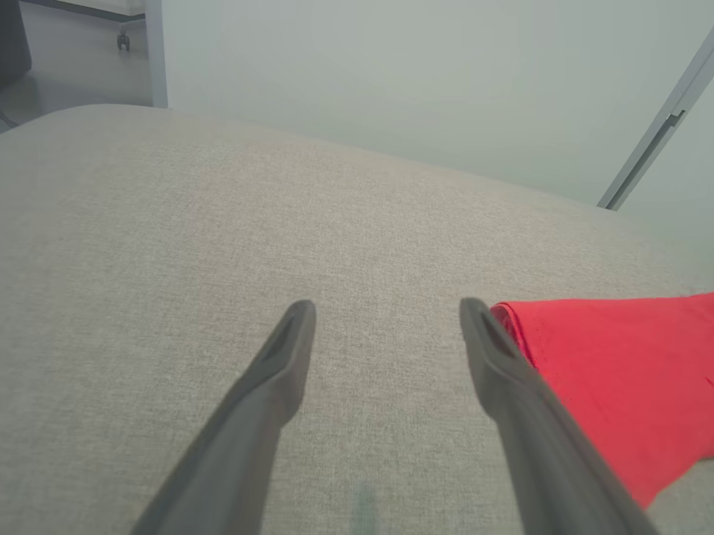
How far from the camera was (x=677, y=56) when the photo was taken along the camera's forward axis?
61.6cm

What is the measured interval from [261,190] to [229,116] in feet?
1.678

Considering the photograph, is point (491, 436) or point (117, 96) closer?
point (491, 436)

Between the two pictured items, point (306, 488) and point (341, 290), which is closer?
point (306, 488)

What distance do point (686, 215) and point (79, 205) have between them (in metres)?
1.142

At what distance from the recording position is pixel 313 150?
0.402m

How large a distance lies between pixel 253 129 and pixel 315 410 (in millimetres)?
338

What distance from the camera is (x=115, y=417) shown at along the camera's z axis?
15.8cm

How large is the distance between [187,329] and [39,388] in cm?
6.3

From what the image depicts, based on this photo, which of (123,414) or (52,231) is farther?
(52,231)

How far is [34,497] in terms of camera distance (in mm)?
134

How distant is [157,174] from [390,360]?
237 millimetres

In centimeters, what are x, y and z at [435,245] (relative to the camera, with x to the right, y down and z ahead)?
(6.4, -1.8, 29.2)

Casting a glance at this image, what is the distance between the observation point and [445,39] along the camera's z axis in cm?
62.6

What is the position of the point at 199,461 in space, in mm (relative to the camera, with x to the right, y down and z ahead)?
(-26, 33, 62)

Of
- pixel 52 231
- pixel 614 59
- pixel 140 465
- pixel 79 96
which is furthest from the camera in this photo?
pixel 79 96

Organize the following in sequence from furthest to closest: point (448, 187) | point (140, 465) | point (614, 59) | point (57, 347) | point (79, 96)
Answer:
point (79, 96) → point (614, 59) → point (448, 187) → point (57, 347) → point (140, 465)

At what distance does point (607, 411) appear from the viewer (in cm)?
19.0

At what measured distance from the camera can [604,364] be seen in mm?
216

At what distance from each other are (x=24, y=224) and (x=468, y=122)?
27.19 inches

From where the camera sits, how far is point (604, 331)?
237mm

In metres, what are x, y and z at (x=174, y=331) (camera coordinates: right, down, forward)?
(-0.093, 0.033, 0.192)

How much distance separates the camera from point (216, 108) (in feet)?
2.373
